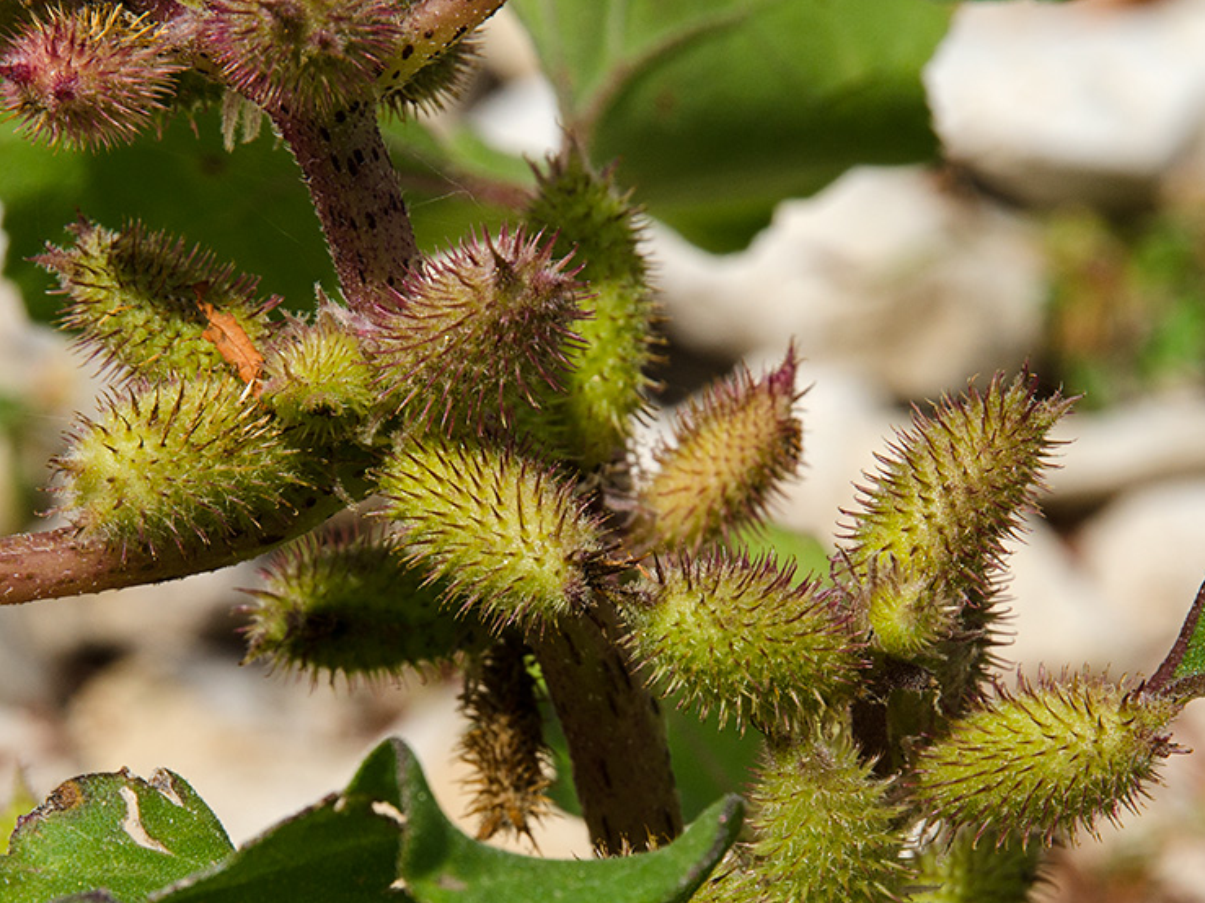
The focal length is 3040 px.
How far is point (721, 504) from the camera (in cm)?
22.1
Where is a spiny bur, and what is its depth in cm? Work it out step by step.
Location: (604, 315)
Edges: (582, 155), (605, 463)
Size in pixels = sqrt((605 - 582)^2 + (463 - 155)^2) = 309 px
Actual size: about 2.2 cm
Distance = focal length * actual size / size in pixels = 3040 * 2.2 / 309 = 21.6 cm
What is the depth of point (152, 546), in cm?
20.1
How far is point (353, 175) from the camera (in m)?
0.208
